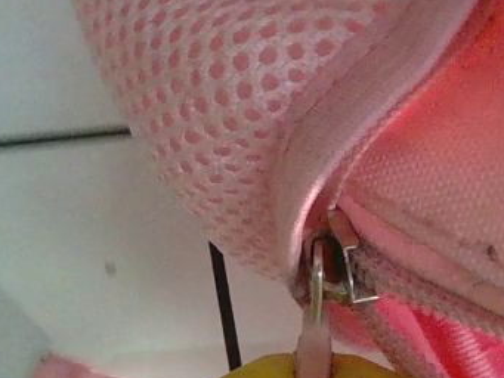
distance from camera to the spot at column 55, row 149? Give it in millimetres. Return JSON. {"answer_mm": 188}
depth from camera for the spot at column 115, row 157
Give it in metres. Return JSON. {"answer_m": 0.189}
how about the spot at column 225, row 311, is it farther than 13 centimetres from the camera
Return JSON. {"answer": true}
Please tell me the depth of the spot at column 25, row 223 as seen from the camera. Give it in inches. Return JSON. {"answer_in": 7.0}
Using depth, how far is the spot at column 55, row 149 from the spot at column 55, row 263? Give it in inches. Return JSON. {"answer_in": 1.4}
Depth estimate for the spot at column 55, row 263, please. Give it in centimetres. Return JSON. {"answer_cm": 17.7}
